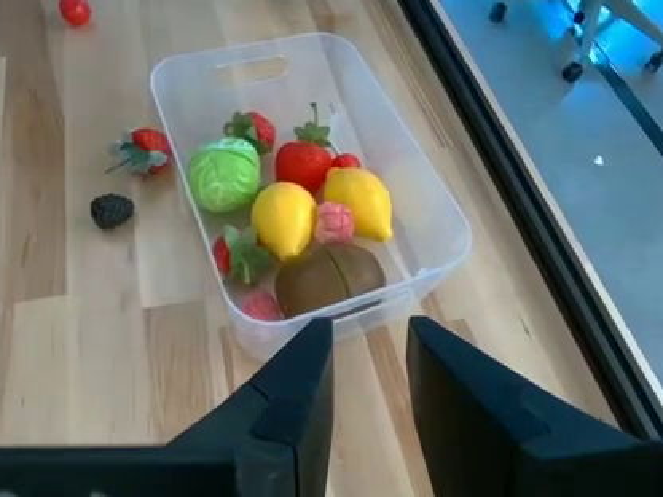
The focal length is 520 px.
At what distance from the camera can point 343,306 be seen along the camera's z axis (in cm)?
27.0

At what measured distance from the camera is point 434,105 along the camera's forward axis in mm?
447

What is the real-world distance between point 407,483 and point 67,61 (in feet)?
1.334

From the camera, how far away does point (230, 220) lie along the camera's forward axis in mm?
360

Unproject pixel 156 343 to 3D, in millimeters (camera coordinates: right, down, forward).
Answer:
(-105, 57, 310)

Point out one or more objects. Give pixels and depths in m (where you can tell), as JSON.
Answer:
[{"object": "dark berry", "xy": [110, 209], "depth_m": 0.335}, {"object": "strawberry", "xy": [141, 150], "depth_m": 0.352}, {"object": "clear tupperware", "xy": [432, 201]}, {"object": "brown kiwi", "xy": [329, 277], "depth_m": 0.301}]

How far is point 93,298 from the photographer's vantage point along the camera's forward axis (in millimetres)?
319

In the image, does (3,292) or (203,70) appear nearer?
(3,292)

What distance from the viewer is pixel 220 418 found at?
0.064 meters

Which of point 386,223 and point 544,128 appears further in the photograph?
point 544,128

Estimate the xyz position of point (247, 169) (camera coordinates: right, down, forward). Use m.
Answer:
(-0.055, -0.052, 0.339)

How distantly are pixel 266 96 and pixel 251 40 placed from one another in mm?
96

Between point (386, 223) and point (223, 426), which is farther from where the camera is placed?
point (386, 223)

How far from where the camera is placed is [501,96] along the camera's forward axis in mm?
1755

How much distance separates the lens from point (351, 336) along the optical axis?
0.327 meters

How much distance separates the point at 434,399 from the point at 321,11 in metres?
0.483

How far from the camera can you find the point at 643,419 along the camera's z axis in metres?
0.308

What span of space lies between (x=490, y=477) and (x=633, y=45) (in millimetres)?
2401
